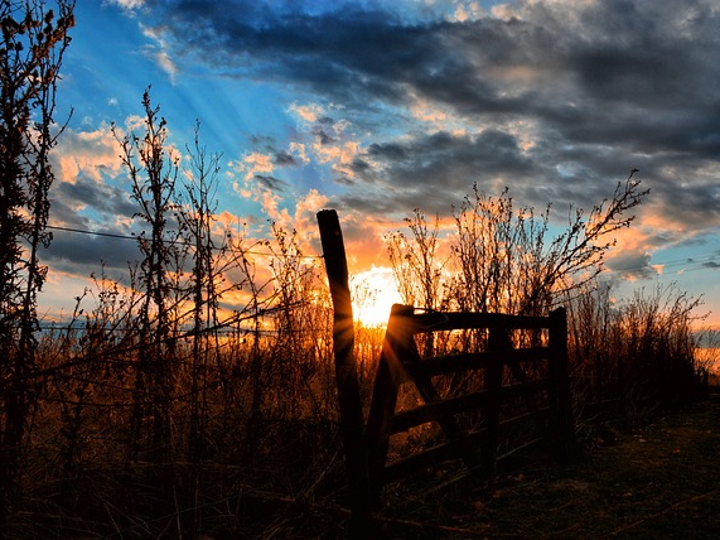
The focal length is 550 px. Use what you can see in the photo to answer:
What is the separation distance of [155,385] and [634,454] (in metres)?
5.62

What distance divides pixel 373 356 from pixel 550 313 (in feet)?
7.43

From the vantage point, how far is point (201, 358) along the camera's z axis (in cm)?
469

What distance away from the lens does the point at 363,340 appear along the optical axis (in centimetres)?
797

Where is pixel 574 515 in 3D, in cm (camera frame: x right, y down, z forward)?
(172, 197, 444)

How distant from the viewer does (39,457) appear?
4.43 metres

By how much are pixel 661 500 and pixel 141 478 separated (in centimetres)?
441

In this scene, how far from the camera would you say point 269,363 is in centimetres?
580

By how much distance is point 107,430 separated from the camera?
547 centimetres

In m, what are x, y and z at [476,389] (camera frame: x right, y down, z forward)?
(1.48, 1.52, 7.05)

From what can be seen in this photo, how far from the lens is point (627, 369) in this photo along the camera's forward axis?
11249mm

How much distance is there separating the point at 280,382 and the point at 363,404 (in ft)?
3.16

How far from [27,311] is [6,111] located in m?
1.29

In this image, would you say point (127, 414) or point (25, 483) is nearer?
point (25, 483)

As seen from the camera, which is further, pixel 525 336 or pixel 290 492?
pixel 525 336

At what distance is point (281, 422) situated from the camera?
209 inches

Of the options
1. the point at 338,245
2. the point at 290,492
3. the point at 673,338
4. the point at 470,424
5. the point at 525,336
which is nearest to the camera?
the point at 338,245

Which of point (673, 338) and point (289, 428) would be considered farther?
point (673, 338)

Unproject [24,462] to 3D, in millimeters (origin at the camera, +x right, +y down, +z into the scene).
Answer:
(-2454, 1408, 4037)

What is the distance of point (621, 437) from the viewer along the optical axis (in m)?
8.22

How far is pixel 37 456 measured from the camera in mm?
4419

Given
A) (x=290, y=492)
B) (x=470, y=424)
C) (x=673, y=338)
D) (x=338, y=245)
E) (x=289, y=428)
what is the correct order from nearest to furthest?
1. (x=338, y=245)
2. (x=290, y=492)
3. (x=289, y=428)
4. (x=470, y=424)
5. (x=673, y=338)

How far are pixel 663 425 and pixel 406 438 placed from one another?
5762mm
